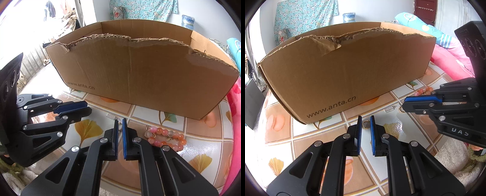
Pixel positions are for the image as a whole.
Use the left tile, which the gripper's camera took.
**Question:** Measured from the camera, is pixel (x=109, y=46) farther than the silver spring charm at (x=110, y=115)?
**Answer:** No

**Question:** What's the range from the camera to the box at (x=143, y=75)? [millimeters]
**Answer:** About 102 millimeters

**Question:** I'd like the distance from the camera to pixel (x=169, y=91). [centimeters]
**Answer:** About 10.4 centimeters

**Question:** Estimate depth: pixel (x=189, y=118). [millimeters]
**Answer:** About 127 millimeters

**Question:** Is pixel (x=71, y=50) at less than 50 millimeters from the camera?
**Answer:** No

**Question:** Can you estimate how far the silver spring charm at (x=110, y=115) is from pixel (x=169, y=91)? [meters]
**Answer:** About 0.096 meters

